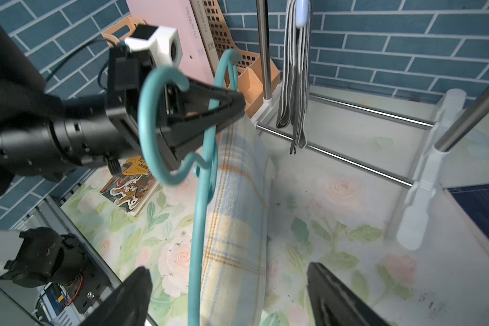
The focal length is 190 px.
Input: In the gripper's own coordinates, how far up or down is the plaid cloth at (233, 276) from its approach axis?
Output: Down: 110 millimeters.
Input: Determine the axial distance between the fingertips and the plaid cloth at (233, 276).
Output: Roughly 74 millimeters.
